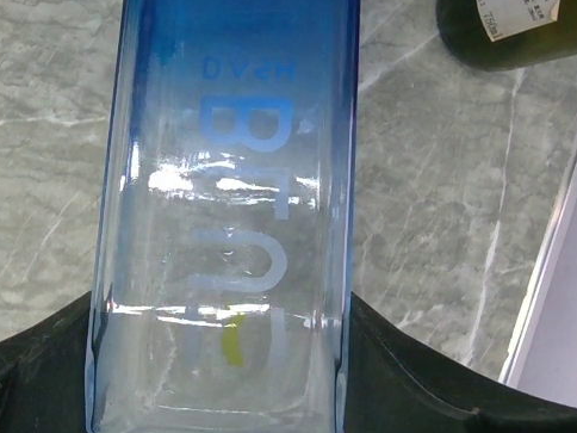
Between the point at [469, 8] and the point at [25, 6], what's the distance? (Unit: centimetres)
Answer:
22.2 centimetres
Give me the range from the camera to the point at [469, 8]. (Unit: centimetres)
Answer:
28.4 centimetres
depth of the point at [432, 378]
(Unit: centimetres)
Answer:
8.1 centimetres
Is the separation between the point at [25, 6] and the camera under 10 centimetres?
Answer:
no
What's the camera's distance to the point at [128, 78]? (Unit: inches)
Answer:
4.8 inches
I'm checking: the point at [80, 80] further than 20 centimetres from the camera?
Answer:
yes
